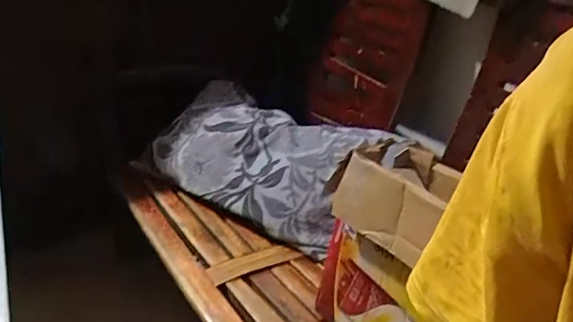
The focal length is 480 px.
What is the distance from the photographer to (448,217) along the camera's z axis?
31.6 centimetres

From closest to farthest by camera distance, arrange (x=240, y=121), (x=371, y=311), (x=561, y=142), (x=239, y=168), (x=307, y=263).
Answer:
(x=561, y=142) < (x=371, y=311) < (x=307, y=263) < (x=239, y=168) < (x=240, y=121)

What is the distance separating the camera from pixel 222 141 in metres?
1.033

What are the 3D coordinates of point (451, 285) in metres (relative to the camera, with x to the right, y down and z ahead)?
(0.110, 0.083, 0.319)

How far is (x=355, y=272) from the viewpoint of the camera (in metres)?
0.658

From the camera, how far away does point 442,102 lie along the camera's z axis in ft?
3.409

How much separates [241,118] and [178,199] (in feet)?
0.767

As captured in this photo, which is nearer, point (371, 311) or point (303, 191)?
point (371, 311)

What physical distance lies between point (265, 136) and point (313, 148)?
12.1 centimetres

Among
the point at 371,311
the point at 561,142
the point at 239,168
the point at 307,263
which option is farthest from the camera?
the point at 239,168

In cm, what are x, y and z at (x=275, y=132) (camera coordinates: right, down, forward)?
(-2.5, -6.5, 108.5)

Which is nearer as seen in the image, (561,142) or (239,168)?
(561,142)

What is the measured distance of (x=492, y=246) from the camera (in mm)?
257

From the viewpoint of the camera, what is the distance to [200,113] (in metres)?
1.118

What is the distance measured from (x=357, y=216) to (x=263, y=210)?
1.104 ft

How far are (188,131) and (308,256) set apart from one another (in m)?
0.419

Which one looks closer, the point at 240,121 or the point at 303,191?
the point at 303,191

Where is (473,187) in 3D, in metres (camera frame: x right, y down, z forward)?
(0.118, 0.017, 0.302)

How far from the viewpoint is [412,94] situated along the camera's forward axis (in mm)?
1022

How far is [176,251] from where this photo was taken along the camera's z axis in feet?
2.895

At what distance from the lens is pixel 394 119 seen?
40.43 inches

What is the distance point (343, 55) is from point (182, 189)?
51.0cm

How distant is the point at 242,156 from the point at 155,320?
41.7cm
